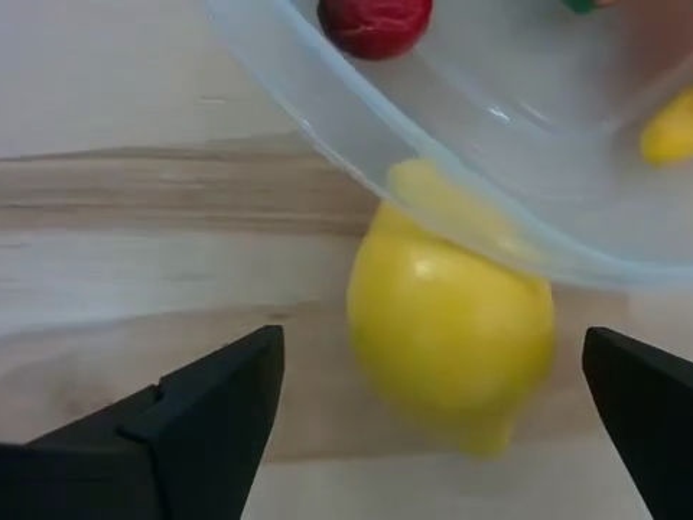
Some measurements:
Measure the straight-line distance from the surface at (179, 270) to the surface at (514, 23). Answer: Approximately 12.6 centimeters
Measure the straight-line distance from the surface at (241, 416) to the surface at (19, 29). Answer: Approximately 13.1 centimeters
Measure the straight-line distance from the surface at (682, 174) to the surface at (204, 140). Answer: Approximately 14.9 centimeters
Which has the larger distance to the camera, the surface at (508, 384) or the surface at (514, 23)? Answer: The surface at (514, 23)
